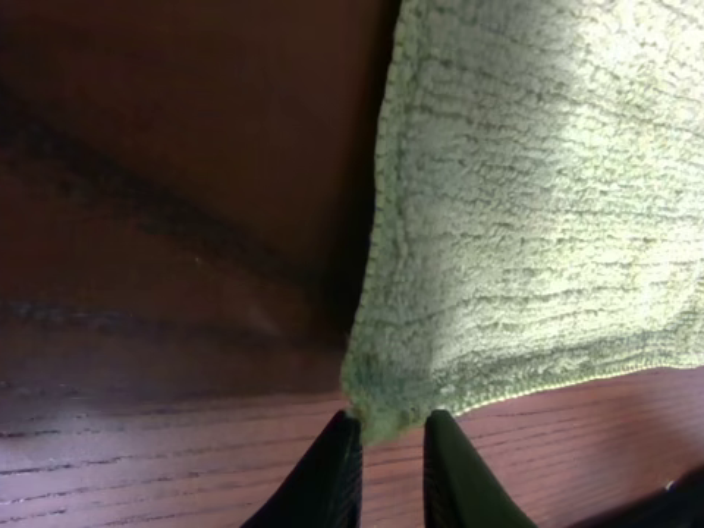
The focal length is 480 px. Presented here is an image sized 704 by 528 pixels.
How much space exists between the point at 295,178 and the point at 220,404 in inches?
1.77

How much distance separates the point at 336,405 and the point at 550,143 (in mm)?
73

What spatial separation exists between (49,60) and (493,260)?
0.08 m

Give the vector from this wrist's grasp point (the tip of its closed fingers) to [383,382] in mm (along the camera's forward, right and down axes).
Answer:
(6, 0, -9)

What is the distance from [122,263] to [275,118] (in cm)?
3.0

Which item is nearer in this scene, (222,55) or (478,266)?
(222,55)

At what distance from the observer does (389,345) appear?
9.8cm

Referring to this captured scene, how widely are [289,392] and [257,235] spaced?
3.6cm

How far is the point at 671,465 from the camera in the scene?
0.884ft

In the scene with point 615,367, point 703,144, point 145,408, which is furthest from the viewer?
point 615,367

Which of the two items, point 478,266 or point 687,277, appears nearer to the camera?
point 478,266

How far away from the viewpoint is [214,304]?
81 millimetres

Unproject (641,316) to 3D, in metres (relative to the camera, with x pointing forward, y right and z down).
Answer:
(0.148, 0.095, 0.017)

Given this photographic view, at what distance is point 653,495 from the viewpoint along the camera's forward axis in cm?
28.2

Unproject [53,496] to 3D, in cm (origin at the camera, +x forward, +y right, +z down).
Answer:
(8.4, -5.0, 3.9)

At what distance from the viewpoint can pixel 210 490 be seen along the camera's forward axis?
0.10 metres

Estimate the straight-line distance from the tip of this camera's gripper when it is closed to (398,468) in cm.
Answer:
4.2

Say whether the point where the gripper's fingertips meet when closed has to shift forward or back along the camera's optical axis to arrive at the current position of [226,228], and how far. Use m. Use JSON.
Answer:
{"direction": "back", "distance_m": 0.020}

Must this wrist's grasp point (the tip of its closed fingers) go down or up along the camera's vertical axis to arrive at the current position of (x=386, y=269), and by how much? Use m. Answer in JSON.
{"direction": "up", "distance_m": 0.033}

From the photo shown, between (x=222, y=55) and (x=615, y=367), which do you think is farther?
(x=615, y=367)

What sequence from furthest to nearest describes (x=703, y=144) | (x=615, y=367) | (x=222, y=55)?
(x=615, y=367), (x=703, y=144), (x=222, y=55)

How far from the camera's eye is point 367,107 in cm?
7.7

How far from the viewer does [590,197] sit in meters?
0.11

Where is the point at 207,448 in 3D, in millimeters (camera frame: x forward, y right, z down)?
(94, -28, 36)

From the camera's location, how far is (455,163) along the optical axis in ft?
0.29

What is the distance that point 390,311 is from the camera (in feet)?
0.31
